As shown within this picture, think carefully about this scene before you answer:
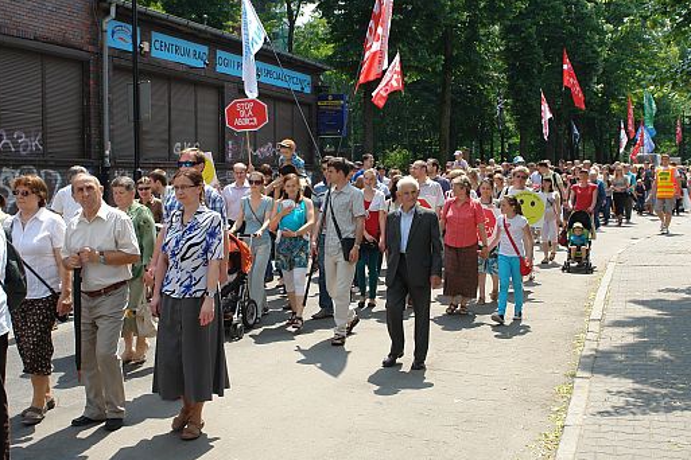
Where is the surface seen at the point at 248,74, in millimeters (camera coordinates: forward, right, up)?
(14943, -1724, 2765)

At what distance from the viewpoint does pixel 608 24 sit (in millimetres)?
41899

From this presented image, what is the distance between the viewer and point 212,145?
23.9 m

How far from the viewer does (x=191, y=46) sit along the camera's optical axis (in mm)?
22246

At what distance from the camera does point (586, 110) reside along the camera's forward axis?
46.5m

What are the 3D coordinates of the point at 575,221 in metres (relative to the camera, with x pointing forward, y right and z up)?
(15.45, 4.21, 0.16)

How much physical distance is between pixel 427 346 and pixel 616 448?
9.03 ft

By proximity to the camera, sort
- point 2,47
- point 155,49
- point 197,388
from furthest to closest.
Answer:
point 155,49 > point 2,47 > point 197,388

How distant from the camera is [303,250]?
10333 mm

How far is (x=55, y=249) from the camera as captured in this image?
6.72 m

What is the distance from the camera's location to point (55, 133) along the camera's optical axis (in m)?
17.6

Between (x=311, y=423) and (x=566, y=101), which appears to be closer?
(x=311, y=423)

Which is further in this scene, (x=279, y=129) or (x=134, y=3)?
(x=279, y=129)

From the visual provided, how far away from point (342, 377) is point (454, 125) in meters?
38.7

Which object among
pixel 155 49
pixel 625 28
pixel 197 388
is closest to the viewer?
pixel 197 388

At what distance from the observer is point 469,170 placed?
15694 mm

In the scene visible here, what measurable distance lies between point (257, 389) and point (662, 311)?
5852 millimetres

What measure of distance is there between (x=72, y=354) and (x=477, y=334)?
4554 millimetres

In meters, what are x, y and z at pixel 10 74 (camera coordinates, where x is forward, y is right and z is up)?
(16.08, -6.42, 2.98)

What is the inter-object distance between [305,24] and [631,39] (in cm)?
1827

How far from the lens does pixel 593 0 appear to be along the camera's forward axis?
43814 mm

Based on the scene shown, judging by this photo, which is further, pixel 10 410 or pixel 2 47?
pixel 2 47

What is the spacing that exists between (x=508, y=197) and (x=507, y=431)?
591cm
